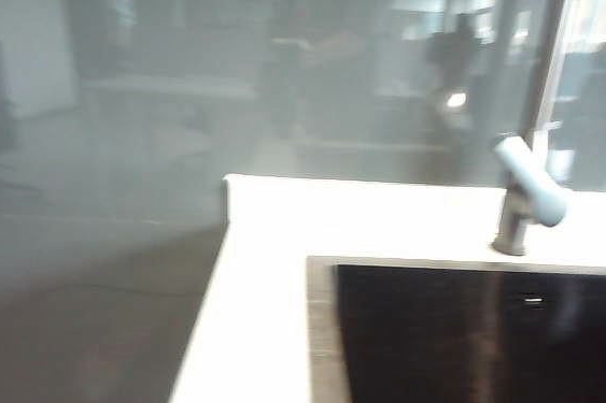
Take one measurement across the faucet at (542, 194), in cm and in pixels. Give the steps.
True size ≈ 6.6 cm
Edge pixels: (505, 194), (566, 195)
Size in the image = √((566 − 505)² + (195 − 194)²) = 61 px
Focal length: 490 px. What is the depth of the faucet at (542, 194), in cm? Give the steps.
Depth = focal length × true size ÷ size in the image = 490 × 6.6 ÷ 61 = 53.0 cm
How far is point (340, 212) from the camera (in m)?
0.624
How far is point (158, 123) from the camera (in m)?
0.588
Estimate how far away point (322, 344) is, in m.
0.363
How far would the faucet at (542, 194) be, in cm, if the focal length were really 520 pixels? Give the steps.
Depth = focal length × true size ÷ size in the image = 520 × 6.6 ÷ 61 = 56.3 cm
